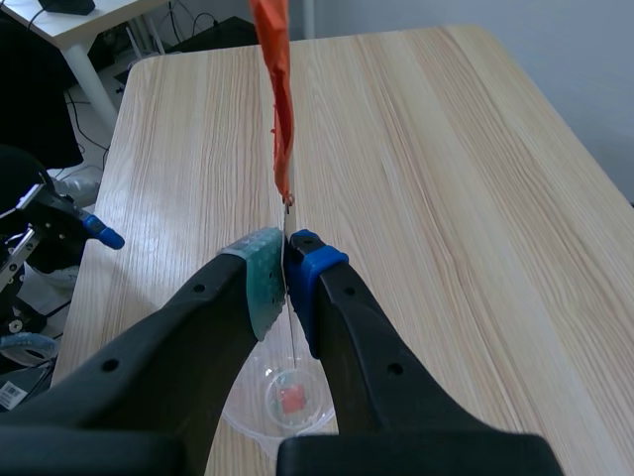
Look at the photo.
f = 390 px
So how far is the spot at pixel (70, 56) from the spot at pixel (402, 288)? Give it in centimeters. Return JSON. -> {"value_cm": 71.4}
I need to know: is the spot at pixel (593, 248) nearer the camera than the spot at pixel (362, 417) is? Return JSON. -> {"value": false}
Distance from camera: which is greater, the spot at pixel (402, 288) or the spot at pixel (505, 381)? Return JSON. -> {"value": "spot at pixel (402, 288)"}
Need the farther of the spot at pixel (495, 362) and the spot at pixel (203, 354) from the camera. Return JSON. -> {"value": "spot at pixel (495, 362)"}
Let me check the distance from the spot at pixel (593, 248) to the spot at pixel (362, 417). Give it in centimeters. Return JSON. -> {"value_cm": 43.9}
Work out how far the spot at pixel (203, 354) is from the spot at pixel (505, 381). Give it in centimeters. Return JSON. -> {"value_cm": 32.2}
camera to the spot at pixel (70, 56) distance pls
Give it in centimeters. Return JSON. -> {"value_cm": 68.4}
